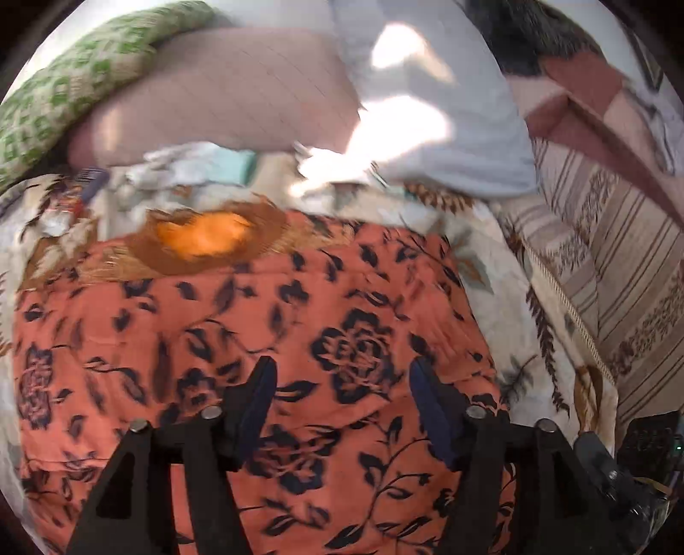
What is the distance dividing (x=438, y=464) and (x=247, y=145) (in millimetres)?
428

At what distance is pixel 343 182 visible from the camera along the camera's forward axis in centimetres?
33.0

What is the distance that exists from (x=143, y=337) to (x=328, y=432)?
0.152 meters

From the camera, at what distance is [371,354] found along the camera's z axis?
204mm

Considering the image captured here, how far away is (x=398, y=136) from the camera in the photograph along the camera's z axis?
26.4 centimetres

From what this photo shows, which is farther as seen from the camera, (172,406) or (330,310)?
(330,310)

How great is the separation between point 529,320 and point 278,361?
334mm

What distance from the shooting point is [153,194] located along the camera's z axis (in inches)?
9.68

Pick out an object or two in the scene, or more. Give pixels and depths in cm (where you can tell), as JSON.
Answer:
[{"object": "green patterned pillow", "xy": [64, 86]}, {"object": "orange floral garment", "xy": [265, 342], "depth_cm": 18.5}, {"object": "pink cushion", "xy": [222, 90], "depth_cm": 25.5}]

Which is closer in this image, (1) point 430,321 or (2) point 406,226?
(1) point 430,321

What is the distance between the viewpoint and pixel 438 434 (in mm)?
78

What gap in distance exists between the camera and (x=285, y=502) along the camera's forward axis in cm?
13.0

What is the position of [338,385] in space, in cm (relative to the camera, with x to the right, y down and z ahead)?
(-0.2, 6.6, 18.3)

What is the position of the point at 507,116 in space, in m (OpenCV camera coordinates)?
(0.298, -0.319, 0.316)

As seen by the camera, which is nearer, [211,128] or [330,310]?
[330,310]

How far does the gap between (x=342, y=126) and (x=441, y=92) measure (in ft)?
0.518

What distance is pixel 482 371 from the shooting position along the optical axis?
217 millimetres

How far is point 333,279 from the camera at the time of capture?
23.0cm
